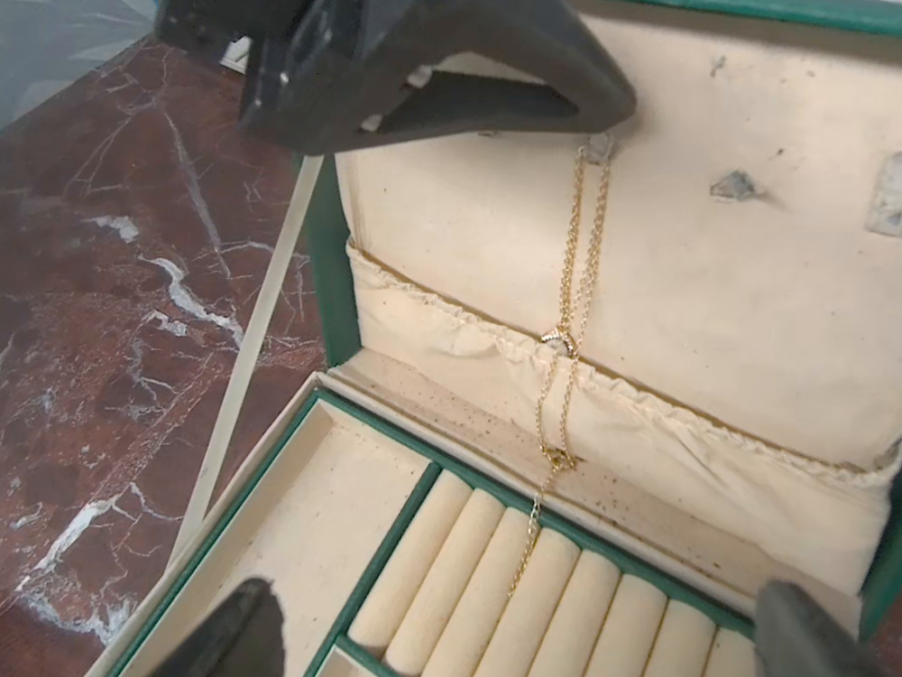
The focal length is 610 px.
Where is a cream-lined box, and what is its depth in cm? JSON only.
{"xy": [869, 169], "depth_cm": 14.4}
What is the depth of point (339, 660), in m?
0.216
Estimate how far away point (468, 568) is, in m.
0.223
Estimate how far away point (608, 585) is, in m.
0.213
